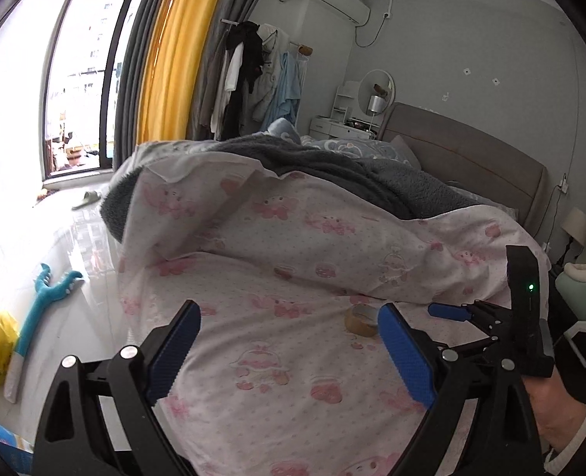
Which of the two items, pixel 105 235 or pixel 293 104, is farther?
pixel 293 104

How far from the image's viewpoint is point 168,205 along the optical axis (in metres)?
0.27

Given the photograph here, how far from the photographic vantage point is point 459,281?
1.073 ft

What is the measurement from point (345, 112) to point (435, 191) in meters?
2.35

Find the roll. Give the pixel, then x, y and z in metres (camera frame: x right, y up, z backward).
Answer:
(362, 319), at (0.092, -0.108, -0.296)

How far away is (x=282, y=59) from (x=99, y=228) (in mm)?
1817

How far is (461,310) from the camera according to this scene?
22.4cm

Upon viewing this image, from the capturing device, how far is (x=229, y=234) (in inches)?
13.14

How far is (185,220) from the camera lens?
28.5 cm

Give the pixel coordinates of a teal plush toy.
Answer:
(37,307)

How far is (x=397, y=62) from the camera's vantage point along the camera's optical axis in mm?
1773

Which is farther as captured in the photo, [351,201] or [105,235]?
[105,235]

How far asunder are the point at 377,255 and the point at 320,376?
7.78 inches

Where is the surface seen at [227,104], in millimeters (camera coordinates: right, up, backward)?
(-469, 970, -1490)

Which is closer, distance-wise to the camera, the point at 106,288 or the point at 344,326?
the point at 344,326

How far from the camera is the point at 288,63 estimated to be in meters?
1.59

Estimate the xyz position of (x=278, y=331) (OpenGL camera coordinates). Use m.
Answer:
(-0.015, -0.102, -0.249)

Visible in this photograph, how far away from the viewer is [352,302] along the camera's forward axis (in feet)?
1.08

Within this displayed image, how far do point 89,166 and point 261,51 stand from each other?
1.78 metres
